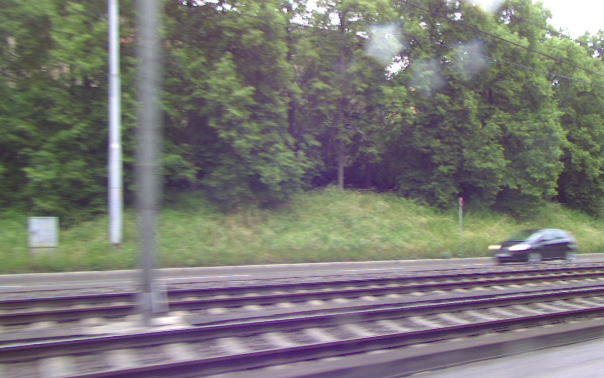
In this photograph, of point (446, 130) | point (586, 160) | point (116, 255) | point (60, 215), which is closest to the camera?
point (116, 255)

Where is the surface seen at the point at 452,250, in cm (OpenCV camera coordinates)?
(771, 304, 2515)

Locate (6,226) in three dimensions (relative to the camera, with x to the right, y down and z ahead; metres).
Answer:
(-10.37, 1.28, 17.49)

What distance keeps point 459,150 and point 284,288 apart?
24513 millimetres

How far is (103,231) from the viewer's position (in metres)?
18.3

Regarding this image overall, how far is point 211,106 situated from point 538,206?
2483 cm

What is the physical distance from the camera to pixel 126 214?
20.4 m

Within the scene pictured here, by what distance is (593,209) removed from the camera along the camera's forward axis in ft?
126

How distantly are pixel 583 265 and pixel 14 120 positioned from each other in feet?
69.6

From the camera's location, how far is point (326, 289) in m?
11.0

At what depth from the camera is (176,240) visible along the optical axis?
18949 millimetres

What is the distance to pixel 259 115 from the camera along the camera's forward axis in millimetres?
24791

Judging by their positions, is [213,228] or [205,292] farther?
[213,228]

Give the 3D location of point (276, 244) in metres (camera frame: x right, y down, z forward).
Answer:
(-1.08, 2.27, 20.65)

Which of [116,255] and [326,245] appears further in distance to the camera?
[326,245]

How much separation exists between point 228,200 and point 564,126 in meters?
29.1

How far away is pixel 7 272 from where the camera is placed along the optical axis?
15209 mm

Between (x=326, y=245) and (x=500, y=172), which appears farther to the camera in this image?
(x=500, y=172)

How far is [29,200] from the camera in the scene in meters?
19.0

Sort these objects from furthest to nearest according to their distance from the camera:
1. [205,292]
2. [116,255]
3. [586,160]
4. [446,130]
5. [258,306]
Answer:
[586,160] → [446,130] → [116,255] → [205,292] → [258,306]

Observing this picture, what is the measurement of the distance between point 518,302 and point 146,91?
24.7 feet

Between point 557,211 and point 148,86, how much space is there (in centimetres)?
3630

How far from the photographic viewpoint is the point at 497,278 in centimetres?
1223
